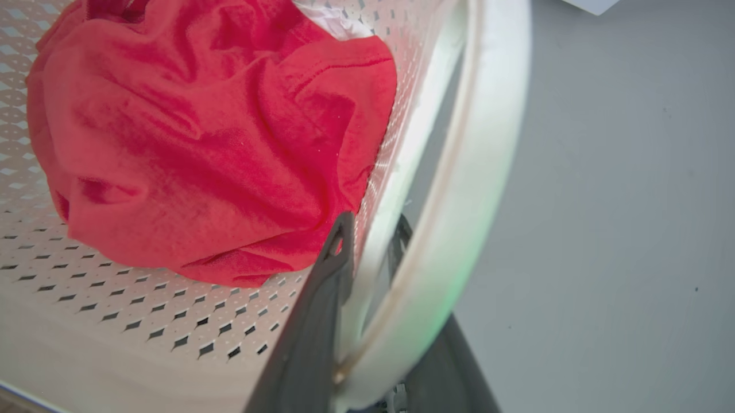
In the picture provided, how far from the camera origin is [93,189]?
174 millimetres

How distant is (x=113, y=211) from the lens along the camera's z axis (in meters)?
0.17
